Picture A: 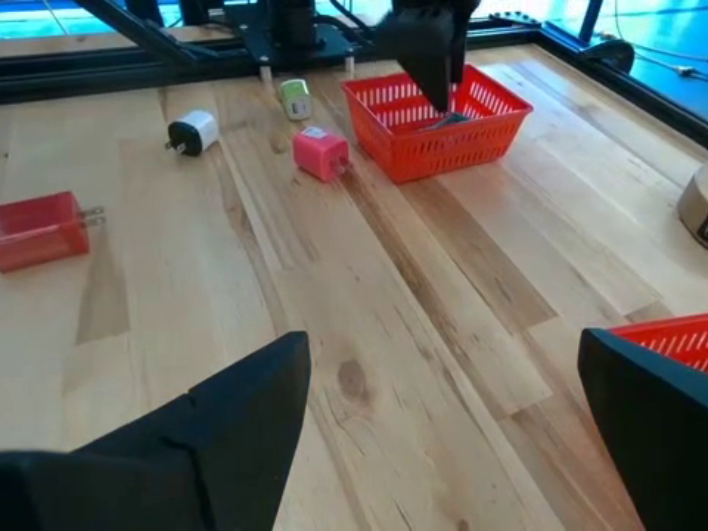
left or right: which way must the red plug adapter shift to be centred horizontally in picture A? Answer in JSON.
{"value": "right"}
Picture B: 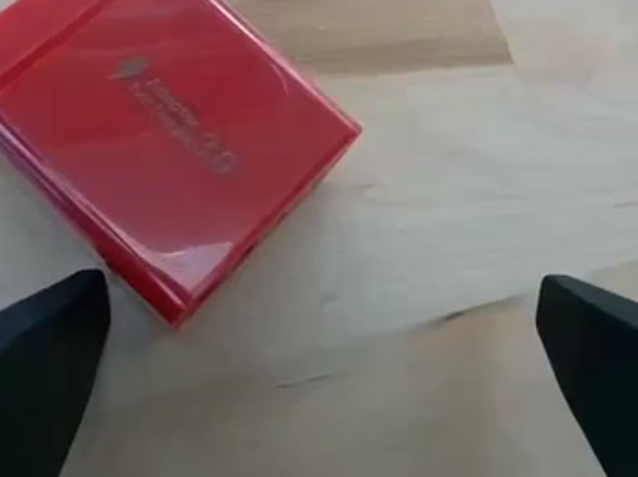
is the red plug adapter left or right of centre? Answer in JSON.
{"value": "left"}
